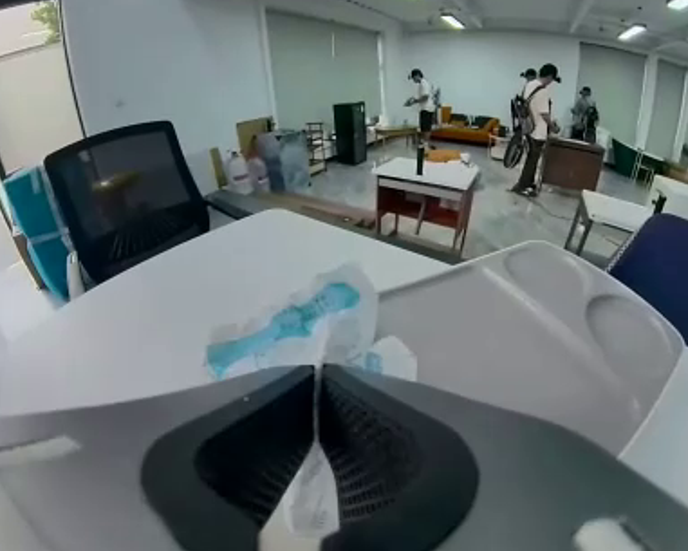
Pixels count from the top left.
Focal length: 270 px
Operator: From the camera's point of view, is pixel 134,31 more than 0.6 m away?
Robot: Yes
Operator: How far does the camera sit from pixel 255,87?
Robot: Around 2.81 m
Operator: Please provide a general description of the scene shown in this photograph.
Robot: The photograph shows a spacious indoor room viewed from behind a dark gripper, with a white table in the foreground holding a grey tray and a translucent item with a blue design. Several people stand in the background among desks, chairs and other furniture. Pale blinds cover the windows, and ceiling lights are visible overhead.
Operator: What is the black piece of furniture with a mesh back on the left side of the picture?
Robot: An office chair
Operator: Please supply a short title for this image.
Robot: Gripper Above a Table in a Workroom
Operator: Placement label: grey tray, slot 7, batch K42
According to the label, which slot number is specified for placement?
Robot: The label specifies slot 7.
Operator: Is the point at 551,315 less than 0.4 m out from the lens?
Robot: Yes
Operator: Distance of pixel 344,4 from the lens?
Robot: Around 3.23 m
